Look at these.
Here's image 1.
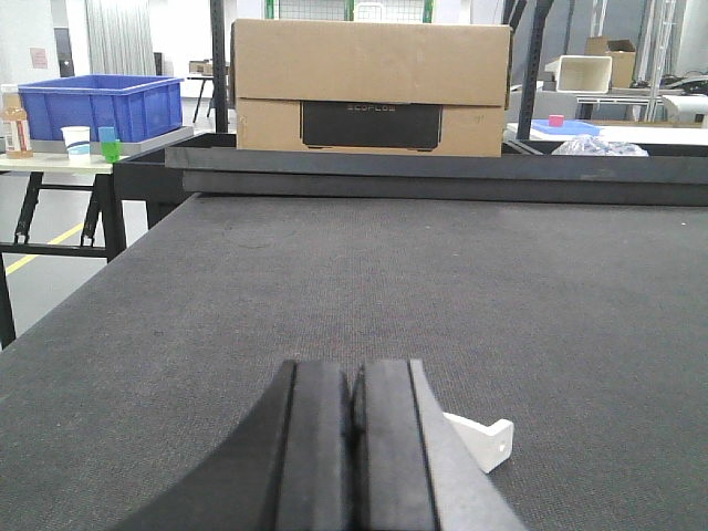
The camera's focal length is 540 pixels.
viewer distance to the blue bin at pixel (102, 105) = 137.7 cm
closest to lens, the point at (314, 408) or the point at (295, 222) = the point at (314, 408)
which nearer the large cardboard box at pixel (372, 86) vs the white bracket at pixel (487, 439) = the white bracket
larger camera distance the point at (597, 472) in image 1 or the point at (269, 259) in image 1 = the point at (269, 259) in image 1
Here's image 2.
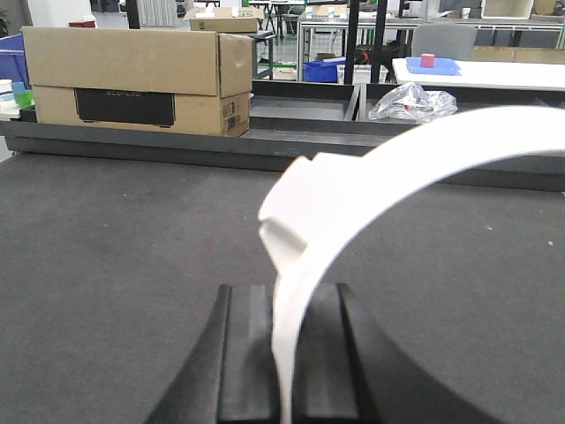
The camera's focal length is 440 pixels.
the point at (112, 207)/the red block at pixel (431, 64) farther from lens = the red block at pixel (431, 64)
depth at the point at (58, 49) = 95.4 cm
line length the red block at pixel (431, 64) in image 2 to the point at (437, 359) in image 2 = 179.1 cm
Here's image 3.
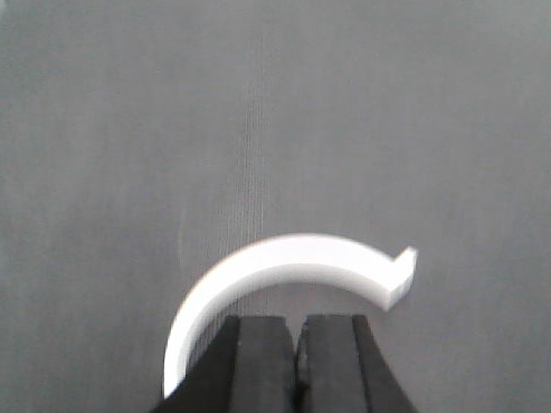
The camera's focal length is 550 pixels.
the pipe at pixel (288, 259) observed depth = 36.5 cm
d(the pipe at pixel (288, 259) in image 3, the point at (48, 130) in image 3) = 23.9 cm
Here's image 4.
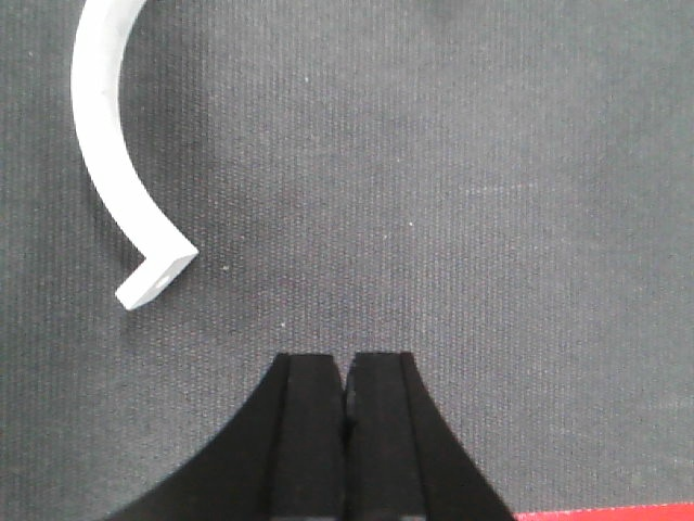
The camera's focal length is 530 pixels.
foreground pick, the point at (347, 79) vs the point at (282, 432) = the point at (282, 432)
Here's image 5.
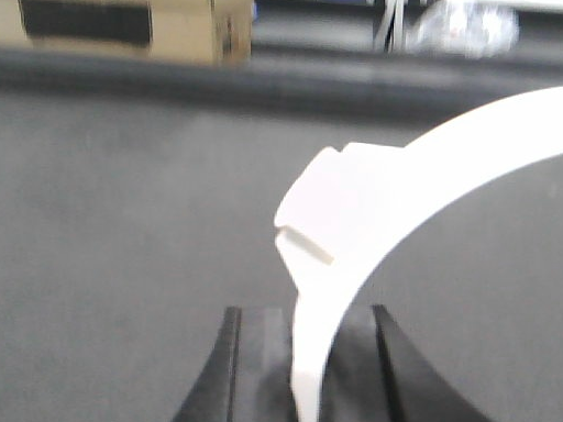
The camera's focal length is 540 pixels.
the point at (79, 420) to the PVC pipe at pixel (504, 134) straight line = 43.1 cm
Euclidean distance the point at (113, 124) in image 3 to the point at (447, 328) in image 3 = 30.6 cm
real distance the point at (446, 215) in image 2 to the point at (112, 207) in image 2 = 62.2 cm
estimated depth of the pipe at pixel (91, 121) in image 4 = 19.6 cm
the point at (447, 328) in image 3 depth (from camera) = 35.1 cm
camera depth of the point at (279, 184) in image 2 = 10.7 cm
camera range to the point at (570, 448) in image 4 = 21.9 cm
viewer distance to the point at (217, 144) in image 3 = 44.8 cm
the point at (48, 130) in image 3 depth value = 46.0 cm
